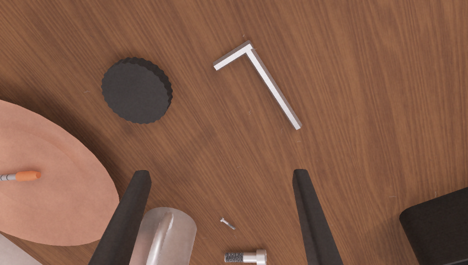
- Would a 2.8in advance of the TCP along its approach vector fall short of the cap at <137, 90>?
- yes
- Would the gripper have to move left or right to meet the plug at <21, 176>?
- left
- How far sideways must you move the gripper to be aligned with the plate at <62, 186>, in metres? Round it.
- 0.19m left
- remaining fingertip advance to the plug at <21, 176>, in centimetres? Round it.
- around 13cm
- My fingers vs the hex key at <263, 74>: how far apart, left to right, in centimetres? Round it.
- 3cm right
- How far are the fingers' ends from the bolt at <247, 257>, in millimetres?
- around 258mm
